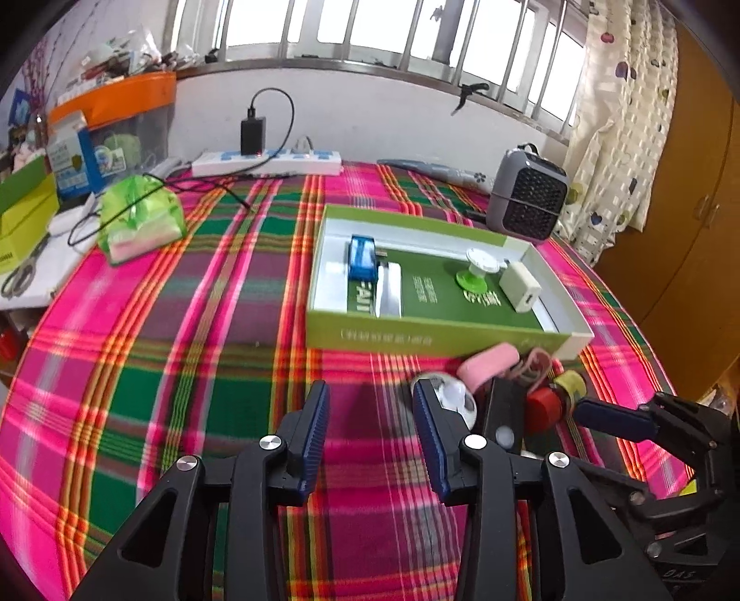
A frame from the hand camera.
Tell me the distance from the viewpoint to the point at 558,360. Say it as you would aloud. twenty-one centimetres
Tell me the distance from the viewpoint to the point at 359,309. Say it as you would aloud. twenty-one centimetres
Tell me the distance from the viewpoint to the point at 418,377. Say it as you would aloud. seventeen centimetres
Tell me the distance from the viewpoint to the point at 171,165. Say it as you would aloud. forty-five centimetres
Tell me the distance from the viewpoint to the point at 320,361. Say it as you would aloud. eighteen centimetres
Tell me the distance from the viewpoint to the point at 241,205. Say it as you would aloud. thirty-one centimetres
